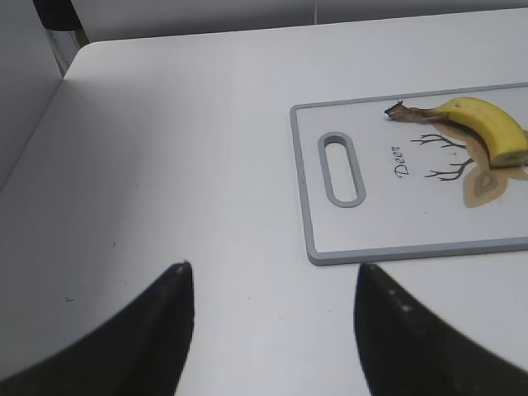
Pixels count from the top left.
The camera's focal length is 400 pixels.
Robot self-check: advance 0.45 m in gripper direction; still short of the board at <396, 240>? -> no
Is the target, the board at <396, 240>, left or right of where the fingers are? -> right
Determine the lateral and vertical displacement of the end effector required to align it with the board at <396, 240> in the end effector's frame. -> right 0.119 m / down 0.110 m
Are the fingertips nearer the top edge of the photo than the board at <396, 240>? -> no
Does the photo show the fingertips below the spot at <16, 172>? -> yes
